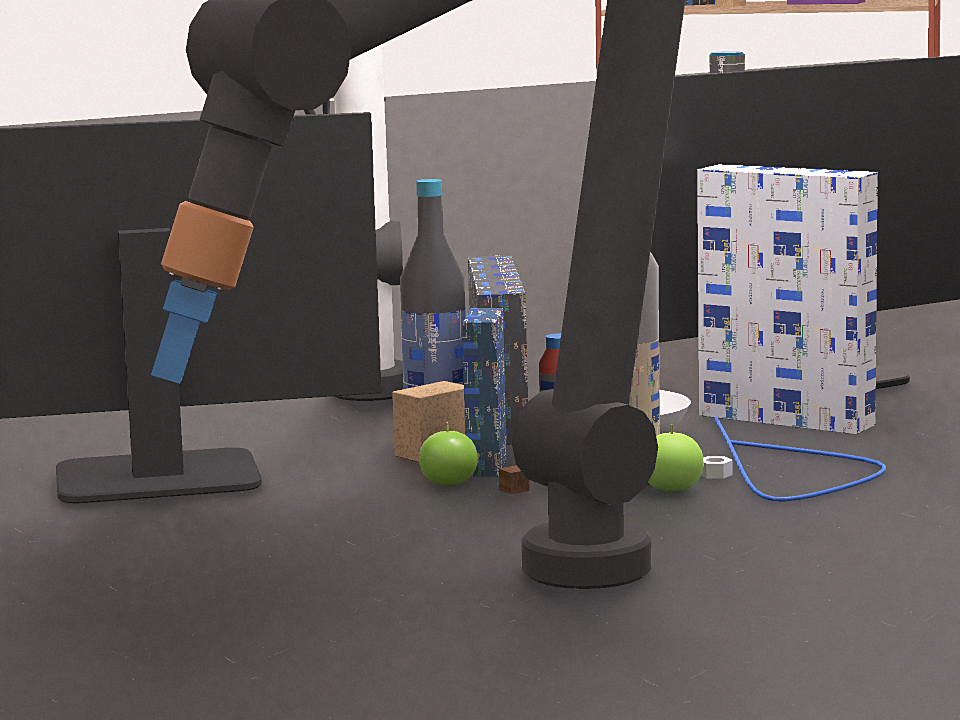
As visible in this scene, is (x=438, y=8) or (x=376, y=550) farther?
(x=376, y=550)

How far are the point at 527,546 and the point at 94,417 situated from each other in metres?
0.905

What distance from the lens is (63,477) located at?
2468mm

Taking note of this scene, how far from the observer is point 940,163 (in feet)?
9.666

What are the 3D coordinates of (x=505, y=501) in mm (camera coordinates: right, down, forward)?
(27, 149, 2357)

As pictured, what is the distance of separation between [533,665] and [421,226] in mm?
881

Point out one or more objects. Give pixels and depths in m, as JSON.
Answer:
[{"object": "cube", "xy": [512, 480], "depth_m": 2.383}, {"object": "monitor", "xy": [115, 287], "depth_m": 2.439}]

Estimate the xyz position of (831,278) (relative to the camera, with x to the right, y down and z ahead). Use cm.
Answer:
(40.6, -9.4, 259.1)

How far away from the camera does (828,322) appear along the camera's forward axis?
2.603m

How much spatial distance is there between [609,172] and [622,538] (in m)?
0.340

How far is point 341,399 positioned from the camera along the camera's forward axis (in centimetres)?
287.1

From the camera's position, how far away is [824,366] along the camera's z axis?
2.616m

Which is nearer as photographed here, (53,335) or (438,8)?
(438,8)

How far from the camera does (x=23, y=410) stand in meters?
2.445

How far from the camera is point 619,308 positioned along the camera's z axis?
6.684ft

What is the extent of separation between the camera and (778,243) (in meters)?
2.622

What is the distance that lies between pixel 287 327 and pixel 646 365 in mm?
405

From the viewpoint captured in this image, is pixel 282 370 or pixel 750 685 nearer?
pixel 750 685
